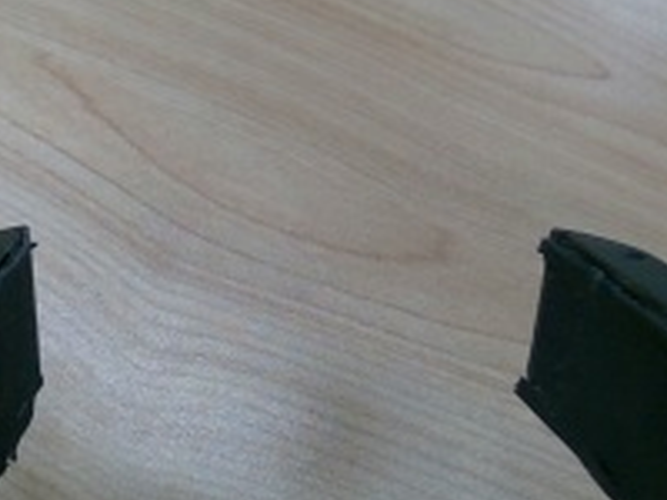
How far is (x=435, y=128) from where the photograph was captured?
0.563ft

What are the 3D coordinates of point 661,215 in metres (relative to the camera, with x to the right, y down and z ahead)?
(0.074, -0.008, 0.180)

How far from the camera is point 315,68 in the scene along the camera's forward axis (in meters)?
0.17

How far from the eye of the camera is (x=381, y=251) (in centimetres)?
15.7

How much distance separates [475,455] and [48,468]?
81mm

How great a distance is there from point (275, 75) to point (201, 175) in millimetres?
31

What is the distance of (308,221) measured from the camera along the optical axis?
0.508ft

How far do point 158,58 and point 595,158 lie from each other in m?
0.10

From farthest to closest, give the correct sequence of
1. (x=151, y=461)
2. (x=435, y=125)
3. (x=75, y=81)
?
(x=435, y=125) > (x=75, y=81) > (x=151, y=461)

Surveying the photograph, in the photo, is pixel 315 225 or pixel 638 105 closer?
pixel 315 225

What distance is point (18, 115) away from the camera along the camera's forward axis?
145mm

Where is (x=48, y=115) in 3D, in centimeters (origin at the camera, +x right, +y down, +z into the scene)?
(-6.1, -2.9, 14.7)

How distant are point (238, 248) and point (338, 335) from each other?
0.088 ft

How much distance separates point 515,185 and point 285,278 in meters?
0.06

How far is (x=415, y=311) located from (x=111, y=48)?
0.09m

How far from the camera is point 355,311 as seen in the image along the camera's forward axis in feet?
0.49

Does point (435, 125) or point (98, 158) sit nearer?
point (98, 158)

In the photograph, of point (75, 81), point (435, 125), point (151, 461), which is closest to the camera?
point (151, 461)

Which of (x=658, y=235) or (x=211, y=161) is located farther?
(x=658, y=235)

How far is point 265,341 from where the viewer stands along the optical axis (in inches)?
5.65

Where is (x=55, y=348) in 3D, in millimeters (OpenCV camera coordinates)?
(-53, 19, 132)

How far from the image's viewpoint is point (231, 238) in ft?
0.49

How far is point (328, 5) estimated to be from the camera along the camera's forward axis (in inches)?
6.93
